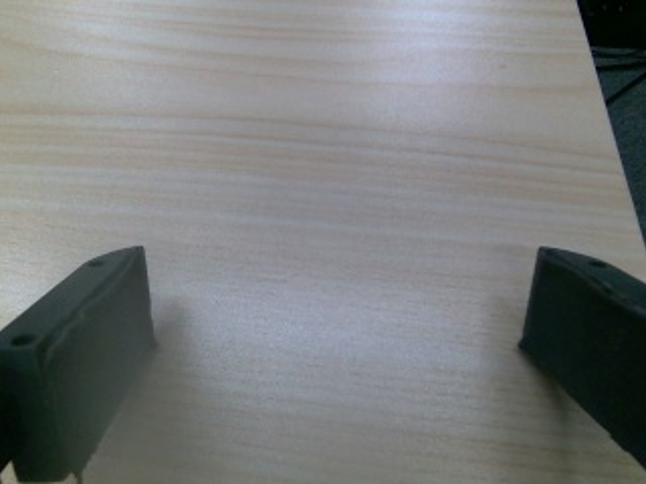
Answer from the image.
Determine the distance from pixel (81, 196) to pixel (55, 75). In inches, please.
About 2.0 inches.
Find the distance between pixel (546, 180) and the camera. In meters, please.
About 0.126 meters.
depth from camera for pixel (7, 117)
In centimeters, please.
About 12.8 centimeters.
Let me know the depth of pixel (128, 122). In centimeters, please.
About 12.9 centimeters.
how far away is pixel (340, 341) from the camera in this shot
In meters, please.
About 0.102 meters.
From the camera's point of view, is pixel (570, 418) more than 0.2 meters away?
No.
